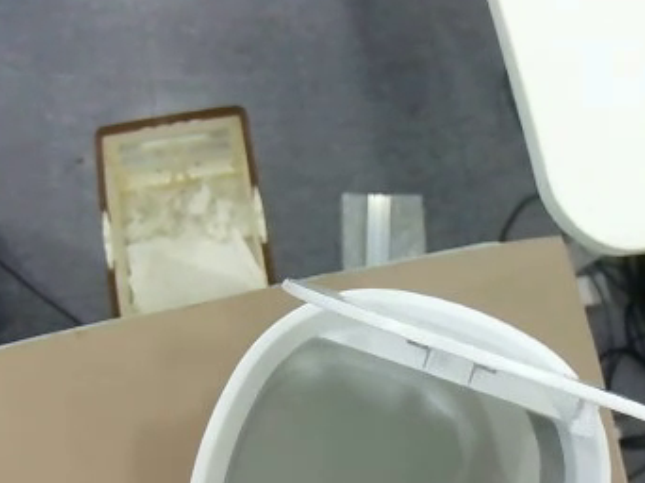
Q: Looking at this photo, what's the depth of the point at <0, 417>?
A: Estimated at 31 centimeters.
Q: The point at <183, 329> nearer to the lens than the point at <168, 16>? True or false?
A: true
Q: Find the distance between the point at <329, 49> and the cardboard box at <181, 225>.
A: 49 centimeters
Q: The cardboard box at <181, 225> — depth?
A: About 118 centimeters.
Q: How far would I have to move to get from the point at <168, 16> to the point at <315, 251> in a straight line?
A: ~60 centimeters
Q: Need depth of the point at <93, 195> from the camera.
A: Maybe 124 centimeters.
